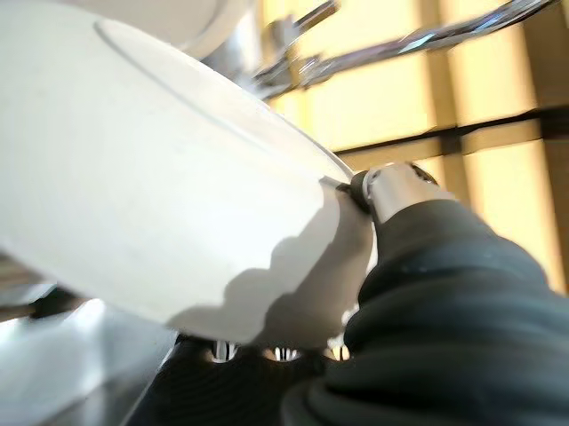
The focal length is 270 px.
> At what distance from the camera does the point at (538, 22) appear?
[A] 39.3 cm
[B] 18.3 cm
[A] 39.3 cm
> Now find how far the point at (549, 19) is from the point at (538, 22). Measure in cm.
1.6 cm
> I want to know how far the point at (350, 160) is from the camera.
[A] 19.9 cm
[B] 43.3 cm
[B] 43.3 cm
> Tell me the distance from the viewpoint to the point at (549, 19).
[A] 25.7 cm
[B] 38.9 cm
[C] 58.7 cm
[D] 88.6 cm
[B] 38.9 cm
> how far away is the point at (268, 74) from the camera in this shot
[A] 37.2 cm
[B] 22.3 cm
[A] 37.2 cm
> How far do you reckon the point at (268, 74) is from the point at (350, 160)?
[A] 17.6 cm
[B] 11.6 cm
[A] 17.6 cm
